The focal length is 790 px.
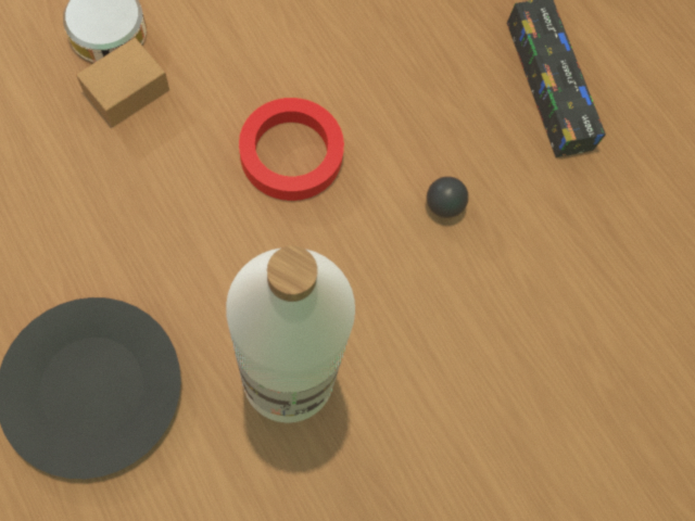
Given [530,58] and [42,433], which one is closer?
[42,433]

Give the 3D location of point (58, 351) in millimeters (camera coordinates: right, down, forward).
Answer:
(-276, 86, 738)

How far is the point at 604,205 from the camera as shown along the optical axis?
0.841 metres

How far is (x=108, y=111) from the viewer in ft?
2.617

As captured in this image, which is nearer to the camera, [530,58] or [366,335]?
[366,335]

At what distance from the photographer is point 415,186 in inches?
32.75

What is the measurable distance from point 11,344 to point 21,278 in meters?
0.073

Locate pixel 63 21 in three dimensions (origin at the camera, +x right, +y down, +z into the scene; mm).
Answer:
(-304, -257, 831)

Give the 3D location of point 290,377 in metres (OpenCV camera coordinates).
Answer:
(-0.039, 0.080, 0.538)

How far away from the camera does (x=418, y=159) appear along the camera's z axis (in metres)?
0.843

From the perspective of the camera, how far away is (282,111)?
823 mm

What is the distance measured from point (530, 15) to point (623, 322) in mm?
348

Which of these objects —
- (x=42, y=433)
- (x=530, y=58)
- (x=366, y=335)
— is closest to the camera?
(x=42, y=433)

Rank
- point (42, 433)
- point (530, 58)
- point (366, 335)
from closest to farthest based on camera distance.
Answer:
point (42, 433) → point (366, 335) → point (530, 58)

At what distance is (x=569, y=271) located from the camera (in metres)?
0.812

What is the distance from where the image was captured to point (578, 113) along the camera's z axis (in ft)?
2.737

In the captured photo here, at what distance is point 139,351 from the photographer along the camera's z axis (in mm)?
741

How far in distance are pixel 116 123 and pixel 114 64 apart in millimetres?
61

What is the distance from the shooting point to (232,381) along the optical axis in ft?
2.448

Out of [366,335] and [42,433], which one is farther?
[366,335]

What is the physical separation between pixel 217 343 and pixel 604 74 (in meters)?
0.525

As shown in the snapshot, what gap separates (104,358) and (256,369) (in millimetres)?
259

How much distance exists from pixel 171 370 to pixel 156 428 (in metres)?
0.054
